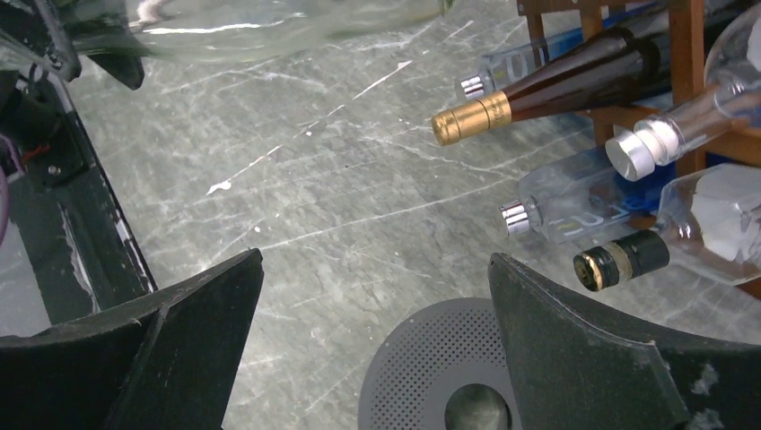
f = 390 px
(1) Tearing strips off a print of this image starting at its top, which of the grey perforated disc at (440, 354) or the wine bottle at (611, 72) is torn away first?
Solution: the wine bottle
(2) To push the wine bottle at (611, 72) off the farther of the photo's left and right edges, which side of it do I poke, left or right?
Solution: right
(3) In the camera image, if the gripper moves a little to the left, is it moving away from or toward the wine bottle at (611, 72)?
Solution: away from
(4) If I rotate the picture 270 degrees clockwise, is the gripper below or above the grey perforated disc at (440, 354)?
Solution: below
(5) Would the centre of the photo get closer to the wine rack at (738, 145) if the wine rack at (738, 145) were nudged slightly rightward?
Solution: no
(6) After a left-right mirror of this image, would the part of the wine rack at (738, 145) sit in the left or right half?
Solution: left
